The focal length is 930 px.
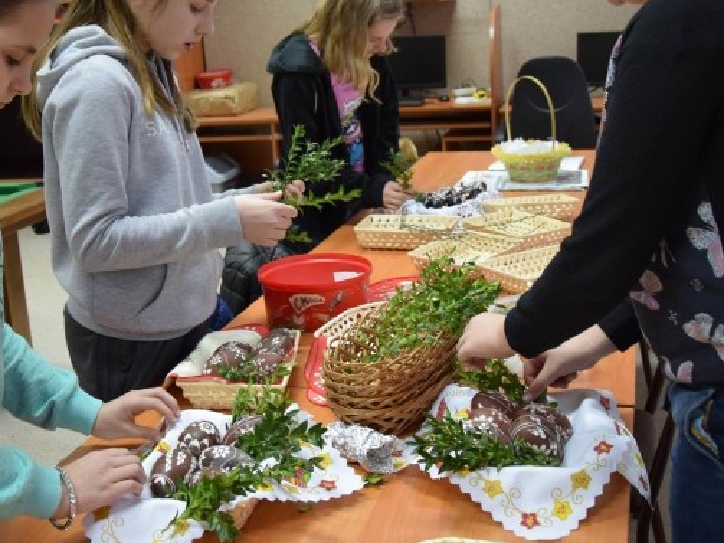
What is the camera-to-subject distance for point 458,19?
6.06m

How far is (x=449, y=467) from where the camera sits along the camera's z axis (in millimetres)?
1242

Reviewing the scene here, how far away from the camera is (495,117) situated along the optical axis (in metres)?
5.56

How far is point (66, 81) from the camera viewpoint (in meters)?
1.57

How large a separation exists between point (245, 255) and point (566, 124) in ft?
8.81

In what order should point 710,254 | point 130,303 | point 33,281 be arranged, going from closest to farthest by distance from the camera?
point 710,254 < point 130,303 < point 33,281

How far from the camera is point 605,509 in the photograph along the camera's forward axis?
1205 millimetres

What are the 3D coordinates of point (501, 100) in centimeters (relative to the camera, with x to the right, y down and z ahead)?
(84, -104, 567)

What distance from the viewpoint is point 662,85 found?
40.6 inches

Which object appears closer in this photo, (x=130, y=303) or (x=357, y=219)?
(x=130, y=303)

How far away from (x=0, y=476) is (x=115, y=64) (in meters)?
0.82

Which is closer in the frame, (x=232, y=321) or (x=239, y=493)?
(x=239, y=493)

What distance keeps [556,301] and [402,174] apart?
5.70 feet

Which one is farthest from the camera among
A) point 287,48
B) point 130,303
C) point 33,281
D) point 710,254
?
point 33,281

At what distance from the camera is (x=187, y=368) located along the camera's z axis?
158cm

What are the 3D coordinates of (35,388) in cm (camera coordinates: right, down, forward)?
(-49, 17, 137)

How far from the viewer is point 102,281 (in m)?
1.74

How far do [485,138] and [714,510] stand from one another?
4.69 m

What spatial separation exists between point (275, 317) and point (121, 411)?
1.72 ft

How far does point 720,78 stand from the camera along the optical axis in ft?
3.36

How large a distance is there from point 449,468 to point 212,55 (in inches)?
226

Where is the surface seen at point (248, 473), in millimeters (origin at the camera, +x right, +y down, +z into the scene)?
(-144, 253, 1185)

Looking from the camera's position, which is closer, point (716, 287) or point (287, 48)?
point (716, 287)
